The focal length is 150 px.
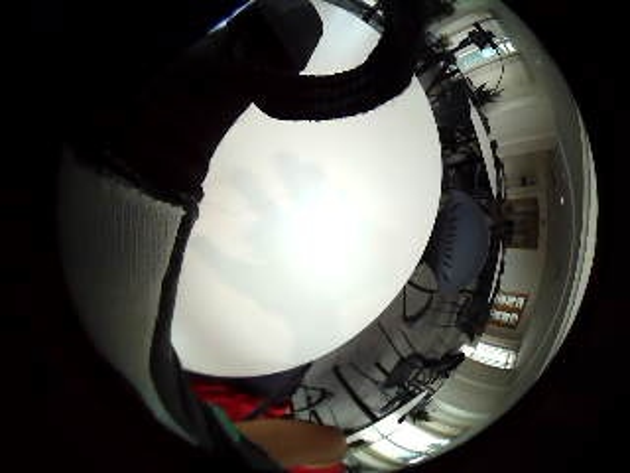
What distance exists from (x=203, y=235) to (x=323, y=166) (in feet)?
0.580

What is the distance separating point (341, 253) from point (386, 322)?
183.0cm

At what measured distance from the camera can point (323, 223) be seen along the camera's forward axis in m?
0.200

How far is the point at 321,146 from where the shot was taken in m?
0.191

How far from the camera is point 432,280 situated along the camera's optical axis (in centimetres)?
162.7

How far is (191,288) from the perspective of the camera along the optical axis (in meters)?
0.139

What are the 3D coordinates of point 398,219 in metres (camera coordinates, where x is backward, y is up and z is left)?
(-0.250, 0.014, -0.143)

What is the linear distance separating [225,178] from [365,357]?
7.199ft

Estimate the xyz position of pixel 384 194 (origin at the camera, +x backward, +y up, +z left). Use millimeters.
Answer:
(-235, 56, -109)

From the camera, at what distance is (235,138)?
14.3 centimetres

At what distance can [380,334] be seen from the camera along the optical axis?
4.822ft

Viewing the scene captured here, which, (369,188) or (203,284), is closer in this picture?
(203,284)

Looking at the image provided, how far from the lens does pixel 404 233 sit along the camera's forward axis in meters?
0.258

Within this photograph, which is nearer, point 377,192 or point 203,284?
point 203,284

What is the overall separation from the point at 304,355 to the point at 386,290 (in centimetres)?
18.0

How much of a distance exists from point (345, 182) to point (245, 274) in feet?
0.599

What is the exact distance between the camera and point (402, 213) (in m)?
0.253

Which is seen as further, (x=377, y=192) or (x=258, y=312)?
(x=377, y=192)

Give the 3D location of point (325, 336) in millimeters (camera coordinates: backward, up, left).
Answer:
(-197, -168, -9)

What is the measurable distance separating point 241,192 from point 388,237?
0.235m

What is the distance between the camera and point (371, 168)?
0.222 metres
